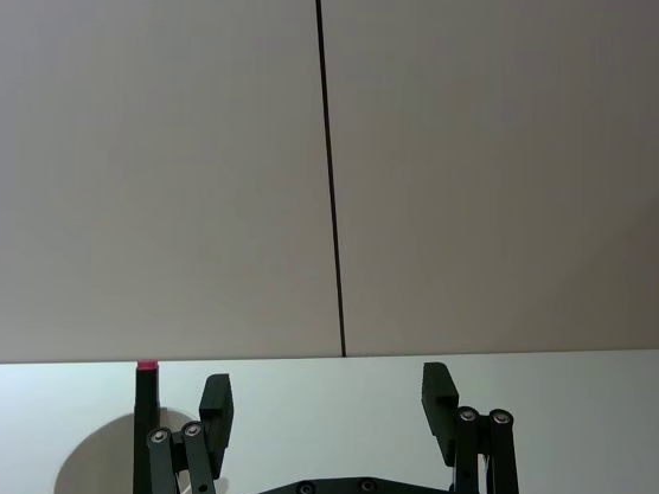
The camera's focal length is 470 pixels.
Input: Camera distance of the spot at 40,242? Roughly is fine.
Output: About 19 in
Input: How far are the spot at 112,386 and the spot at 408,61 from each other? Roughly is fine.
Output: About 18 in
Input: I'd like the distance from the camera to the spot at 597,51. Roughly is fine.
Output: About 15 in
